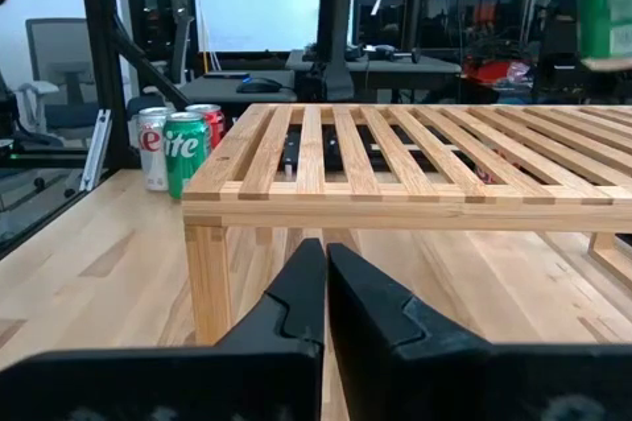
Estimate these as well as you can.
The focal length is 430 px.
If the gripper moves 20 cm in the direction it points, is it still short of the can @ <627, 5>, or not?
Yes
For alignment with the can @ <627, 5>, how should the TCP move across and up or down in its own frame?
Right 261 mm, up 70 mm
